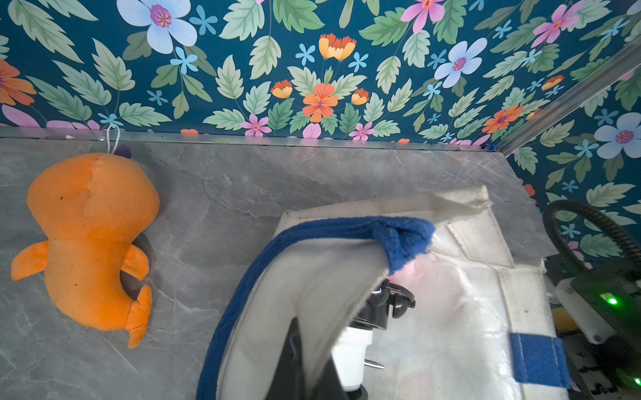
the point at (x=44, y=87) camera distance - 339 mm
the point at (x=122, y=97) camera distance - 373 mm
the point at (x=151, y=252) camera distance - 323 mm
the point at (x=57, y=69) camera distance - 323 mm
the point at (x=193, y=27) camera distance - 311 mm
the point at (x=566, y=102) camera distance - 537 mm
